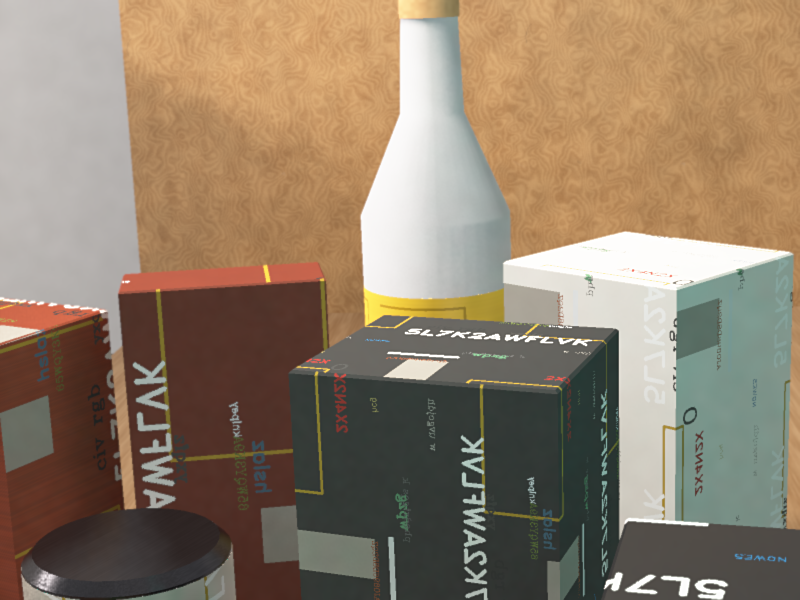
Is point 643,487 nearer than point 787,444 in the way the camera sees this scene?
Yes

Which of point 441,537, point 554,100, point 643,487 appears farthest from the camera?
point 554,100

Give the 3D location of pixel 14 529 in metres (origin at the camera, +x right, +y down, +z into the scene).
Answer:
(-0.159, 0.094, 0.570)

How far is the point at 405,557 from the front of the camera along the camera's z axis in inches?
14.50

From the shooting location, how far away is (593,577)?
15.22 inches

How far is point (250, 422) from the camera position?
23.27 inches

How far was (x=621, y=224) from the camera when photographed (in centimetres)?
126.2

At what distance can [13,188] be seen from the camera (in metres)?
3.343

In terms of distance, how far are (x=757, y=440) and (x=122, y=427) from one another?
573 millimetres

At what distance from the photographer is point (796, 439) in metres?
0.908

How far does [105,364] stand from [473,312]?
0.183m

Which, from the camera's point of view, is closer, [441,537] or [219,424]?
[441,537]

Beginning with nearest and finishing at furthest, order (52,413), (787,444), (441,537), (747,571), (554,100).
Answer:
(747,571) → (441,537) → (787,444) → (52,413) → (554,100)

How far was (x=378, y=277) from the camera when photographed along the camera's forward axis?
0.690 metres

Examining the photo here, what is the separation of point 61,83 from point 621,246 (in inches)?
118.71

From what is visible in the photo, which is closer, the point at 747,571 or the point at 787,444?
the point at 747,571

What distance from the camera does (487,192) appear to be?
0.684 m

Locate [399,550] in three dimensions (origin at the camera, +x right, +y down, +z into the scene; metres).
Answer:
(0.000, 0.067, 0.369)

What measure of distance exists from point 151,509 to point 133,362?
0.256 feet

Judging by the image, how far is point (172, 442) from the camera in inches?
23.16

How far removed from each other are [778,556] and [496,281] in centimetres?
41.2

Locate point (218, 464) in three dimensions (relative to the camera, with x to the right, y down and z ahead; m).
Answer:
(-0.078, 0.070, 0.593)

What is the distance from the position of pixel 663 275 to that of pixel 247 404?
0.637ft
